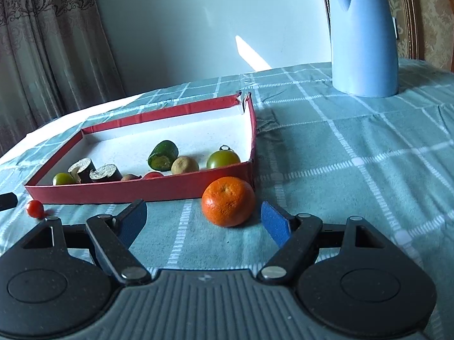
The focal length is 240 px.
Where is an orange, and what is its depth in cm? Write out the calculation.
Pixel: (228, 201)
Edges: (203, 191), (252, 211)
Span in pixels = sqrt((252 - 203)^2 + (211 - 191)^2) = 53 px
Physical span ≈ 4.1 cm
Depth = focal length * physical span / span in pixels = 240 * 4.1 / 53 = 18.6 cm
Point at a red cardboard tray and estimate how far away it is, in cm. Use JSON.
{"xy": [199, 127], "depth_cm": 36.4}
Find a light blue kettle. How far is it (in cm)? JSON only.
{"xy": [363, 32], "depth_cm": 30.0}
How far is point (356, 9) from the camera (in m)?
0.287
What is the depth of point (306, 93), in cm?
40.4
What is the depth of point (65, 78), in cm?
99.3
